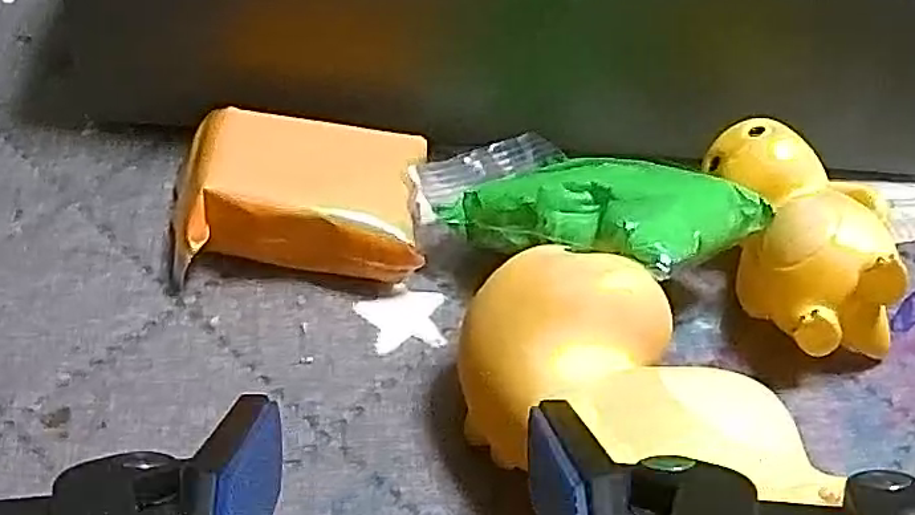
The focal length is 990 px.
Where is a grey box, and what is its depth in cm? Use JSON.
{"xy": [508, 43], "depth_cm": 26.5}
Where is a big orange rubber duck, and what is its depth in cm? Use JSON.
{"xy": [584, 349], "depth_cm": 19.3}
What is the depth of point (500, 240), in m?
0.237
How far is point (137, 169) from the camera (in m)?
0.283
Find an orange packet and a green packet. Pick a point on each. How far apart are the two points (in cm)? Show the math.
Orange packet: at (303, 206), depth ~ 24.1 cm
Green packet: at (593, 211), depth ~ 22.3 cm
Difference in the image plane ~ 6.8 cm
Depth difference = 24.1 - 22.3 = 1.8 cm
Distance = sqrt(difference in the image plane**2 + depth difference**2) = sqrt(6.8**2 + 1.8**2) = 7.0 cm
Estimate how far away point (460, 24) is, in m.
0.260
